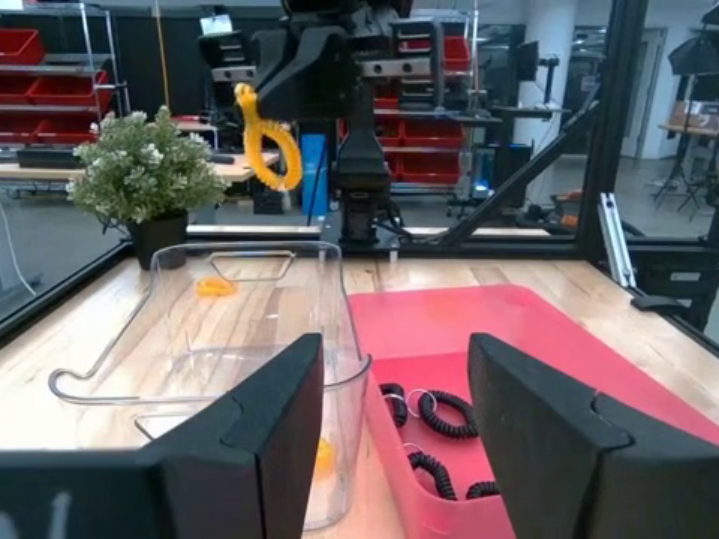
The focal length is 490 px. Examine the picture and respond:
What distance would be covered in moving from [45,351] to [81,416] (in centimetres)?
14.1

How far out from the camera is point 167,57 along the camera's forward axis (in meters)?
3.575

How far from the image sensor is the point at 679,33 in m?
3.671

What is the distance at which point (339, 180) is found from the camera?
71.5 centimetres

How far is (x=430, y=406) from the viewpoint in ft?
1.275

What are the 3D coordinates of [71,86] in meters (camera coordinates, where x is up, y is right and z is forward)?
(1.358, -2.133, 3.547)

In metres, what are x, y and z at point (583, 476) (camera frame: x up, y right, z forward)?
(-0.027, 0.030, 0.064)

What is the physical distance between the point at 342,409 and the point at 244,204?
2485 millimetres

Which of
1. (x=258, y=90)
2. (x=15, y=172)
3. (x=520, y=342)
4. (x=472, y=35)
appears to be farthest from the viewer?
(x=472, y=35)

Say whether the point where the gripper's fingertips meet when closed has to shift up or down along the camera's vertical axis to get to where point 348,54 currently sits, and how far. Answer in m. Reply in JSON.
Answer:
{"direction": "up", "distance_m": 0.162}

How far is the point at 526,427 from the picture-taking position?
78 millimetres

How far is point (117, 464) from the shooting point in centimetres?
3.5

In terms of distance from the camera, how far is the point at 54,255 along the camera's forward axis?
283.3 centimetres

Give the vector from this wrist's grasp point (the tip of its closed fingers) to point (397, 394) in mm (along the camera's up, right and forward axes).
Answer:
(-85, 23, 299)

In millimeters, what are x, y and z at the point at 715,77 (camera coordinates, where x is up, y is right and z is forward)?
(1410, 2607, 3553)

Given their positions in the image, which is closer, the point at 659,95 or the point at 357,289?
the point at 357,289

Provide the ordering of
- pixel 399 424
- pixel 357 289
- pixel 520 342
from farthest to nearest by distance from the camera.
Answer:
1. pixel 357 289
2. pixel 520 342
3. pixel 399 424

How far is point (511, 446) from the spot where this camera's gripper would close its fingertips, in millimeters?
33

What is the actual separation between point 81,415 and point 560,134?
70.3 cm

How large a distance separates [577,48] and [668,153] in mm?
1109

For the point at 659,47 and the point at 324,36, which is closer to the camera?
the point at 324,36

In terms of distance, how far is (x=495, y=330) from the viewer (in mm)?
492

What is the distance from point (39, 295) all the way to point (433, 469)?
1.725ft

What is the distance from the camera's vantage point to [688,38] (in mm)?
3670

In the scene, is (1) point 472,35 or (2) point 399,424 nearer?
(2) point 399,424

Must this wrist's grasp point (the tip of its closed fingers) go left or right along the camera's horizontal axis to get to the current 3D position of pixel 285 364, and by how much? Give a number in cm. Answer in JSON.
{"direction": "left", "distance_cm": 2.2}

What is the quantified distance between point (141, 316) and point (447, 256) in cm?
45.4
